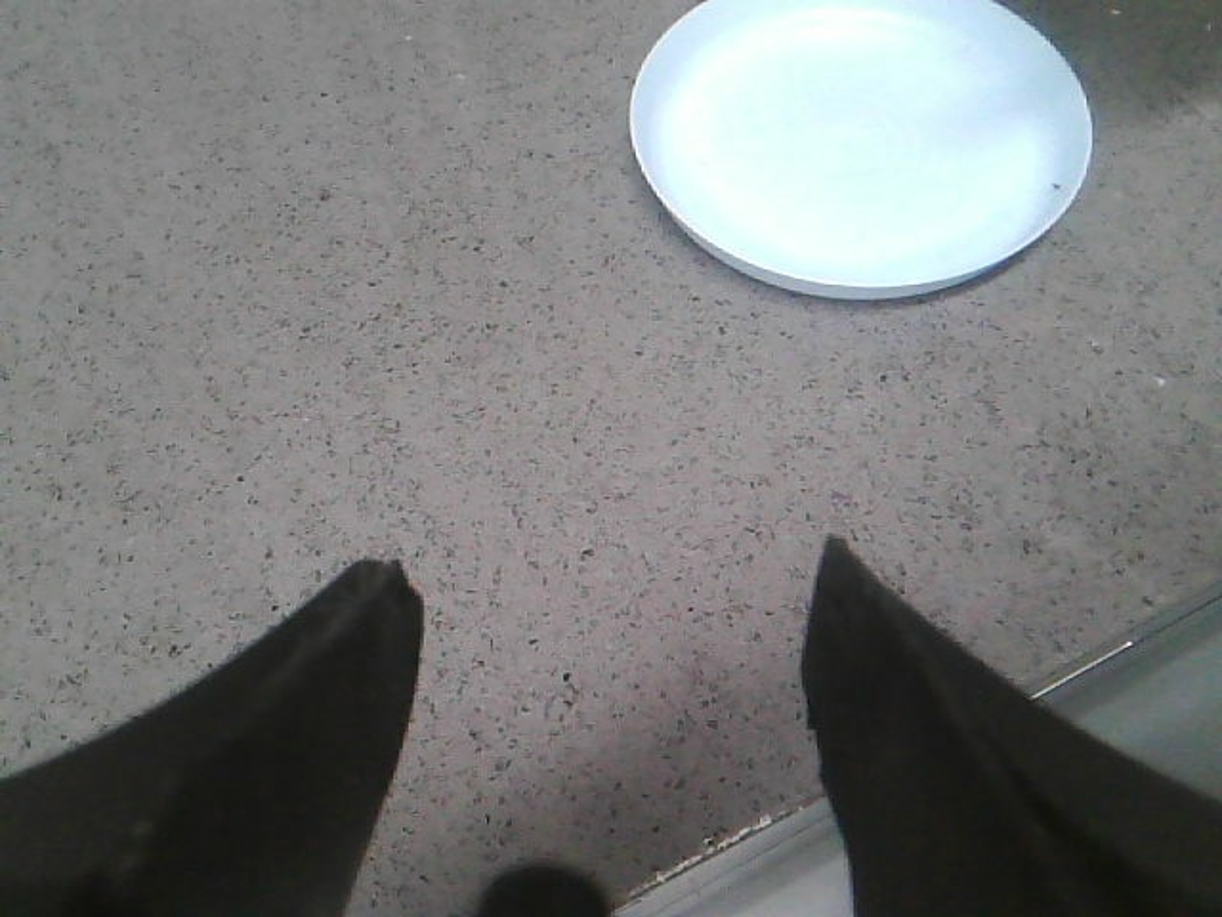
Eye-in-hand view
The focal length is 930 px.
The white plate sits 15.6 inches from the camera.
